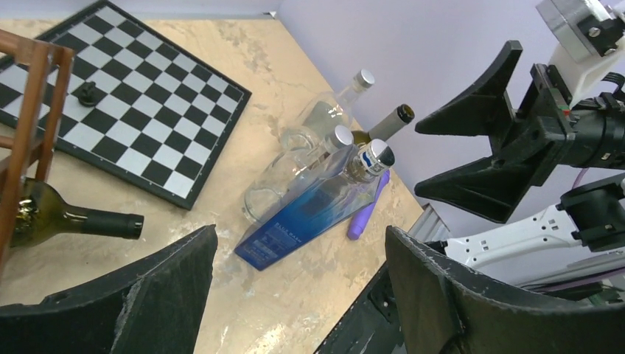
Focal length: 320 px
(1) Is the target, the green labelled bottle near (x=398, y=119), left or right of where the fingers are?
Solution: right
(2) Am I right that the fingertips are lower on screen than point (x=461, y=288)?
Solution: no
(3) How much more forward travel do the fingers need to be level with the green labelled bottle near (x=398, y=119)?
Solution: 0.284 metres
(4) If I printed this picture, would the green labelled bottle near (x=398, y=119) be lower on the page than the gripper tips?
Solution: no
